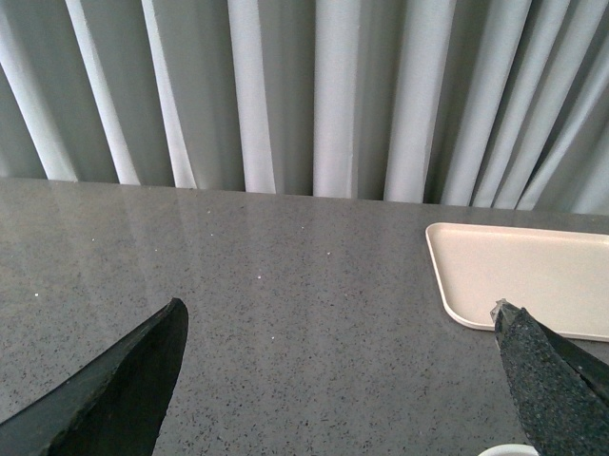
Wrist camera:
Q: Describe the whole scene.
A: A dark grey speckled surface stretches back to a hanging pale grey curtain with vertical folds. A pale pink or peach rectangular tray lies on the right, and part of a white rounded object shows at the bottom edge. Two dark gripper fingers reach in from the lower left and lower right.
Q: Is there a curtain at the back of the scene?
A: Yes, there is.
Q: Estimate the distance between the camera and the spot at x=125, y=277. A rough figure will do.
A: 50 cm
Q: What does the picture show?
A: It shows a gripper's two dark fingers over a speckled grey surface with a pale peach tray on the right and a grey curtain behind.
